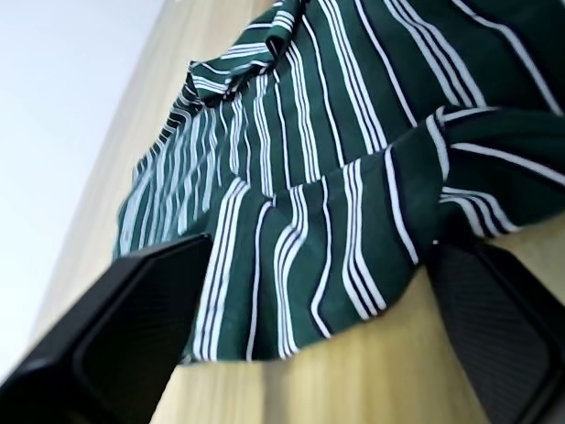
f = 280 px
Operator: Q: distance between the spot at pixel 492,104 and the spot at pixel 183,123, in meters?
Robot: 0.313 meters
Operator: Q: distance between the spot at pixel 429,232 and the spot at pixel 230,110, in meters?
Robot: 0.221 meters
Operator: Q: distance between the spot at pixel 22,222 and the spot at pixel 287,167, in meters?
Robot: 0.643 meters
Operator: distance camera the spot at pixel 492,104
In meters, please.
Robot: 0.099 meters
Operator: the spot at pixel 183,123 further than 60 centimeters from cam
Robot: No
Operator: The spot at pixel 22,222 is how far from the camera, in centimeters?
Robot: 55.6 centimeters
